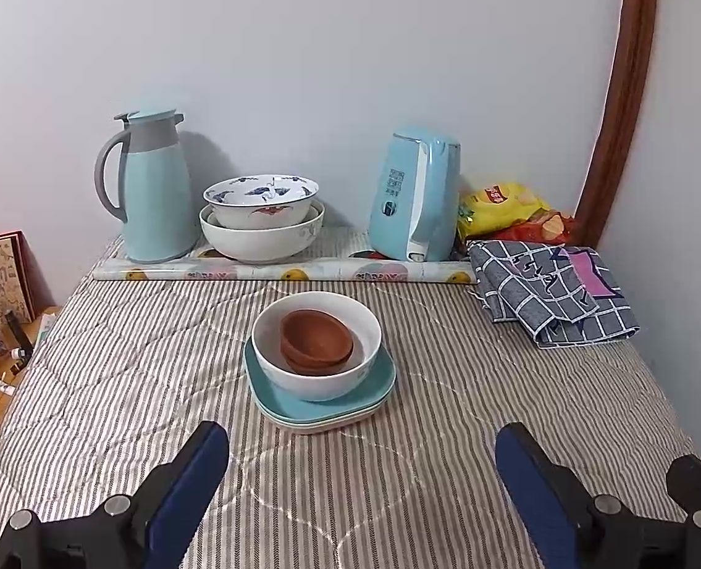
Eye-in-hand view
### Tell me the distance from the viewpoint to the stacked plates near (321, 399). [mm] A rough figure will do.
328 millimetres.

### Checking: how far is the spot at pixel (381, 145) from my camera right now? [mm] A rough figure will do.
650 millimetres or so.

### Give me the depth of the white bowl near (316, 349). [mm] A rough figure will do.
Estimated at 361 millimetres.

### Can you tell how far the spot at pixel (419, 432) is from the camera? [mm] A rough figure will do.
351 millimetres.

